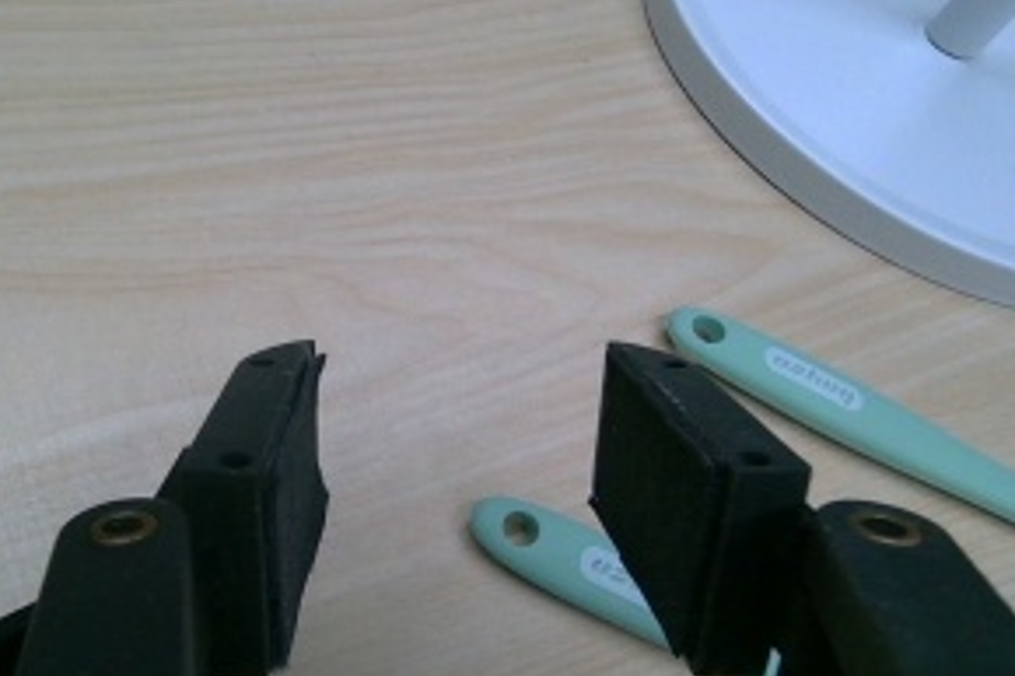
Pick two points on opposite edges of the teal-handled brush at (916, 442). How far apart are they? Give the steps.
Physical size ≈ 1.4 cm
Endpoints: (901, 472), (928, 422)
Size in pixels = √((928 − 901)² + (472 − 422)²) = 57 px
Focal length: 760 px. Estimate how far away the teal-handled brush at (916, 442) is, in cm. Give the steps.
Depth = focal length × physical size ÷ size in pixels = 760 × 1.4 ÷ 57 = 18.7 cm
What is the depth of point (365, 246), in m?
0.18
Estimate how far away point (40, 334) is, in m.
0.15
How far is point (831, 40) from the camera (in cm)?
24.0
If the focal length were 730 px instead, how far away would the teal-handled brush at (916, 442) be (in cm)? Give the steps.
Depth = focal length × physical size ÷ size in pixels = 730 × 1.4 ÷ 57 = 17.9 cm
